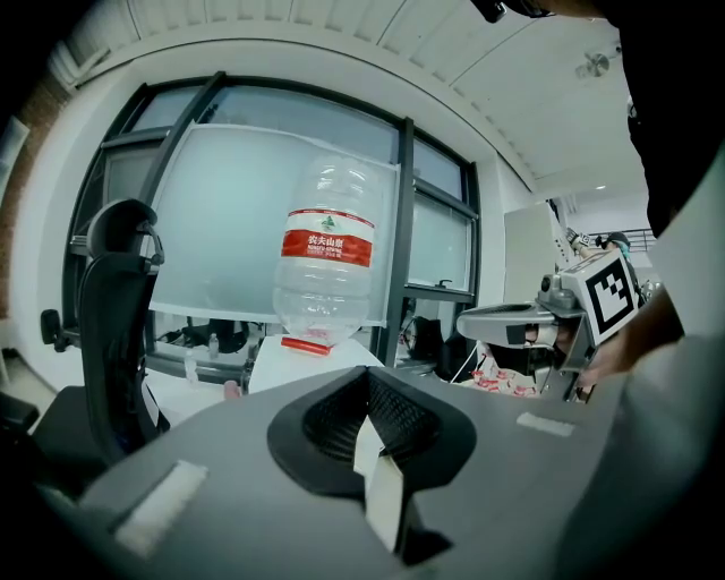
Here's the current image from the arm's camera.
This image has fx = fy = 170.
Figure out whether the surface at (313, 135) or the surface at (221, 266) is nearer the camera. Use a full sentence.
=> Measured from the camera, the closer of the surface at (221, 266) and the surface at (313, 135) is the surface at (221, 266).
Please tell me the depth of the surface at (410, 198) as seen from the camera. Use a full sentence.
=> By my estimate, the surface at (410, 198) is 110.7 cm from the camera.
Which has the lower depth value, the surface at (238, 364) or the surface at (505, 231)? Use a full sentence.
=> Measured from the camera, the closer of the surface at (238, 364) and the surface at (505, 231) is the surface at (238, 364).
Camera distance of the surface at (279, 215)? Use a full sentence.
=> The surface at (279, 215) has a depth from the camera of 84.5 cm.
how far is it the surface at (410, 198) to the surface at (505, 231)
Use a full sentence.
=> Taking depth into account, the surface at (410, 198) and the surface at (505, 231) are 91.3 cm apart.
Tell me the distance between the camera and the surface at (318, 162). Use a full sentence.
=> Looking through the camera, the surface at (318, 162) is about 31.9 cm away.
